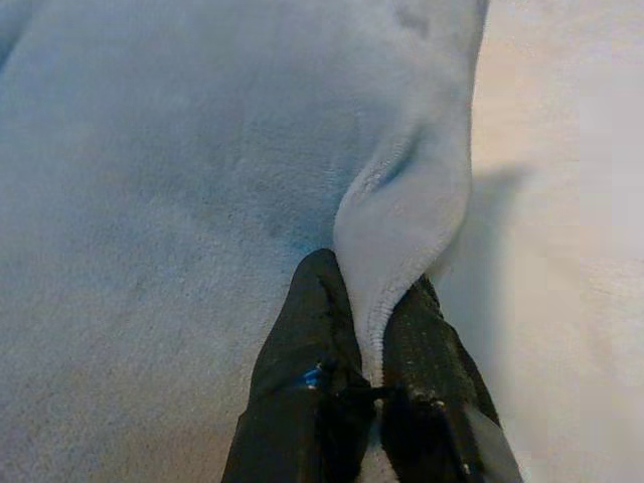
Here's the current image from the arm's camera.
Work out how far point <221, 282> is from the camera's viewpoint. about 0.096 meters
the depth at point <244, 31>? about 0.117 meters
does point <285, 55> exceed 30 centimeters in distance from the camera no
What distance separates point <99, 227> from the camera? about 0.101 meters
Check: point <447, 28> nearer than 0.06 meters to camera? no
